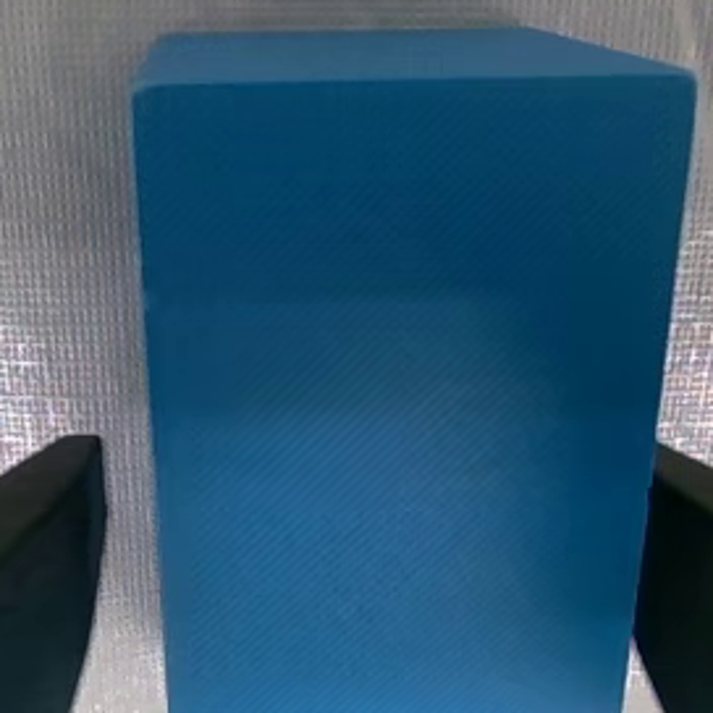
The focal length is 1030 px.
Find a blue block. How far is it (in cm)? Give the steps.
Location: (404, 486)
Edges: (156, 483), (651, 474)
Size in the image = sqrt((651 - 156)**2 + (483 - 474)**2) = 495 px
True size ~ 4.0 cm
Distance from the camera = focal length * true size / size in the image = 1030 * 4.0 / 495 = 8.3 cm
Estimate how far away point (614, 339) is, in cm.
7.8
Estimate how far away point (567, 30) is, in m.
0.110
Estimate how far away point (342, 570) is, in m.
0.084
